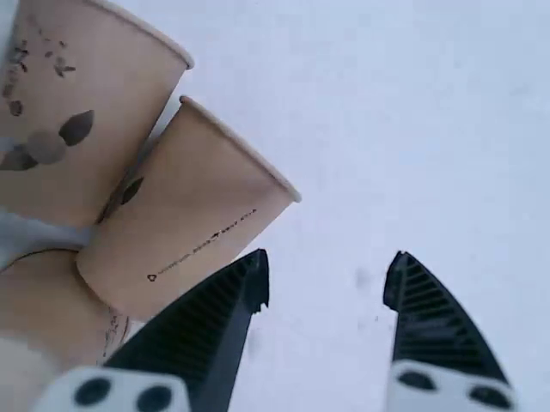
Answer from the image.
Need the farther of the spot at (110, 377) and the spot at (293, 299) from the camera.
the spot at (293, 299)
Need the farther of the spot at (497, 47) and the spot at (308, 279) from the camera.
the spot at (497, 47)
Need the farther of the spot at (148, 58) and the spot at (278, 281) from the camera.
the spot at (278, 281)
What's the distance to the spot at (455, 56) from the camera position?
around 28.0 cm
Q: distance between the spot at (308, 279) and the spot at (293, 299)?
around 1.6 cm
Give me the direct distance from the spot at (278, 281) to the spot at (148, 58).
around 14.6 cm
